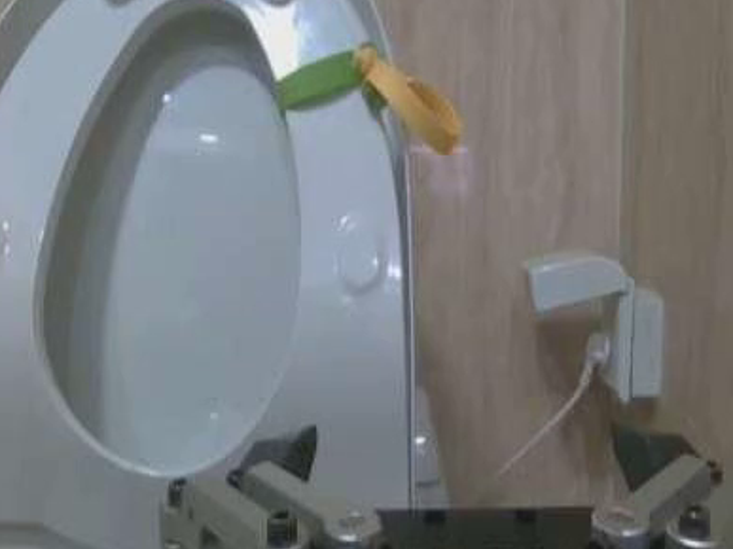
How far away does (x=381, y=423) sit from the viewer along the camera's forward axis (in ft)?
1.540

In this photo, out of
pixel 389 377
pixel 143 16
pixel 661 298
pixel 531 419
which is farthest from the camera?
pixel 531 419

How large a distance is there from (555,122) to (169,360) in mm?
564

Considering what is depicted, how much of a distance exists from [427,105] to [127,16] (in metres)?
0.272

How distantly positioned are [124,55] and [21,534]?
302 millimetres

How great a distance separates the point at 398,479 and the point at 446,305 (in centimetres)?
38.9

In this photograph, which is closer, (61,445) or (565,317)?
(61,445)

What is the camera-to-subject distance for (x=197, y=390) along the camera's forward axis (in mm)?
562

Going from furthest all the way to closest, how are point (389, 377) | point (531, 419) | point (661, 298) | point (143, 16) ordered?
point (531, 419) → point (661, 298) → point (143, 16) → point (389, 377)

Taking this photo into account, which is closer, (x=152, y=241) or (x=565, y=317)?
(x=152, y=241)

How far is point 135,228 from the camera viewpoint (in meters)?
0.572

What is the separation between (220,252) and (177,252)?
3.8cm

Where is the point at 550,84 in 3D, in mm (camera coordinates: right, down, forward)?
(261, -203, 844)

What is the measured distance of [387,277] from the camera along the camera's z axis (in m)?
0.474

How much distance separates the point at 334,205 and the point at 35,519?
0.287 meters

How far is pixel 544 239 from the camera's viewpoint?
0.841 metres

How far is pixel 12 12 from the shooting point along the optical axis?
0.568 m

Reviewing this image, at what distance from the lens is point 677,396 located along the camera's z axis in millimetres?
692

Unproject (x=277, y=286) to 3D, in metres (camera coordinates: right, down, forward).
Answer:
(-0.078, 0.008, 0.567)

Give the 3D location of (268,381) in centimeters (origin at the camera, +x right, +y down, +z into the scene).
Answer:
(-8.5, 7.1, 56.3)

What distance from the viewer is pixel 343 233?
1.600 feet

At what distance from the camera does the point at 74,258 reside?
535 millimetres

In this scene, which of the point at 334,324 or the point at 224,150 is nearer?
the point at 334,324
